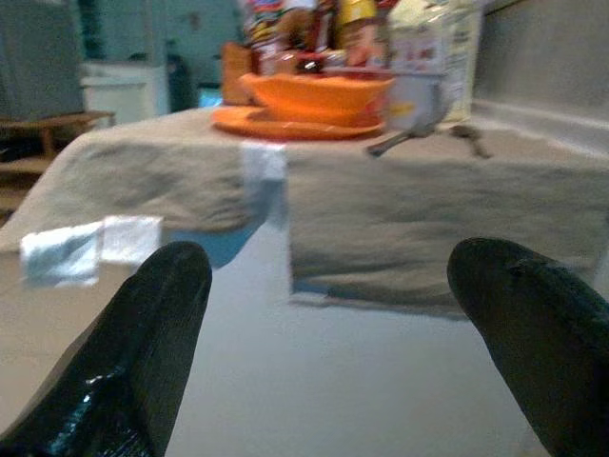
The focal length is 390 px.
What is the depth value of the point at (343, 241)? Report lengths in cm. It's about 41.7cm away.
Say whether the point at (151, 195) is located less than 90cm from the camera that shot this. Yep.
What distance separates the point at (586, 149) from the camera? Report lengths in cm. The point at (586, 149) sits about 42.9cm away.
